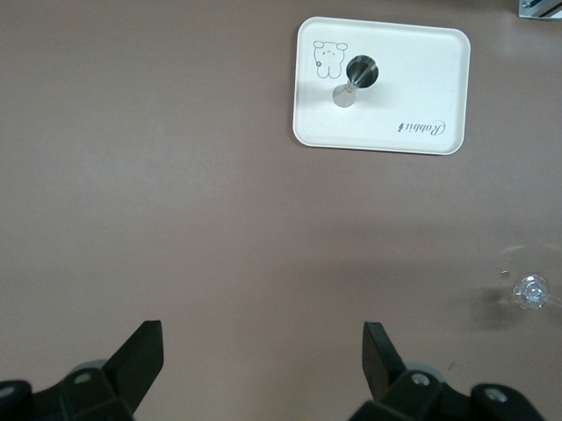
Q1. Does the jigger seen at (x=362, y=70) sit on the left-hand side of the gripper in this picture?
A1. No.

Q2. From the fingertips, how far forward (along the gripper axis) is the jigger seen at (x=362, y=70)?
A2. The jigger seen at (x=362, y=70): 13 in.

